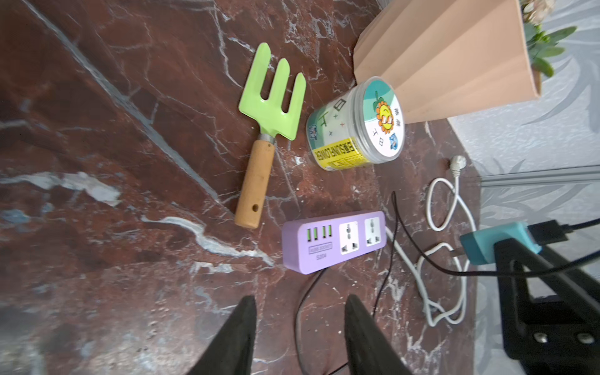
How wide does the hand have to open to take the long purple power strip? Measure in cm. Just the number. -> 5.2
